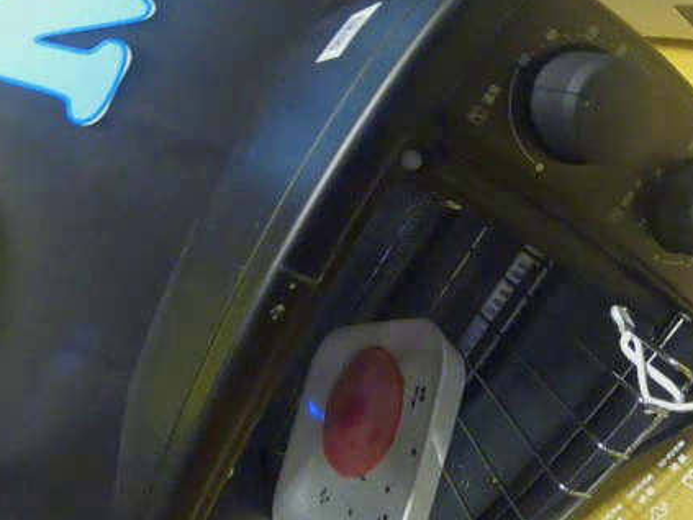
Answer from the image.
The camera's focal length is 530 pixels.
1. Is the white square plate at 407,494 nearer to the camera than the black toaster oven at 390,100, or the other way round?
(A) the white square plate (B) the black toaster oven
B
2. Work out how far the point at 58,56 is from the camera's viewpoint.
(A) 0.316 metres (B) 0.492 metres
B
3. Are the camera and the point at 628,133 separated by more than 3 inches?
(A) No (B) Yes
B
